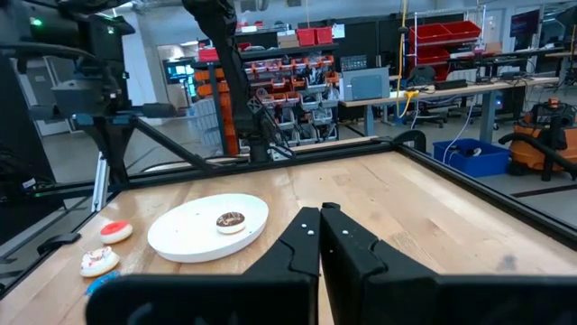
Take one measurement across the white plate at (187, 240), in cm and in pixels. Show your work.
True span ~ 18.2 cm
Edges: (148, 243), (267, 213)
Span in the image = sqrt((267 - 148)**2 + (243 - 213)**2) = 123 px
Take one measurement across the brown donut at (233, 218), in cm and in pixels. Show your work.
True span ~ 4.5 cm
Edges: (217, 220), (244, 217)
Span in the image = sqrt((244 - 217)**2 + (220 - 217)**2) = 27 px
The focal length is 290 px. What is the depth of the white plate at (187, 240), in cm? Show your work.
Distance from the camera = focal length * true span / span in the image = 290 * 18.2 / 123 = 42.9 cm
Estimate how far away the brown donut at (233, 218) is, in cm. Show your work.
Distance from the camera = focal length * true span / span in the image = 290 * 4.5 / 27 = 48.3 cm
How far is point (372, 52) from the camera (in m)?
3.511
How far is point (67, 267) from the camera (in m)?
0.432
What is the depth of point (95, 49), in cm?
37.9
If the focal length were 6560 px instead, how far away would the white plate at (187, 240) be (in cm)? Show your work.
Distance from the camera = focal length * true span / span in the image = 6560 * 18.2 / 123 = 970.7 cm
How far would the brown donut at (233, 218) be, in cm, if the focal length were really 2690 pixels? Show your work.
Distance from the camera = focal length * true span / span in the image = 2690 * 4.5 / 27 = 448.3 cm
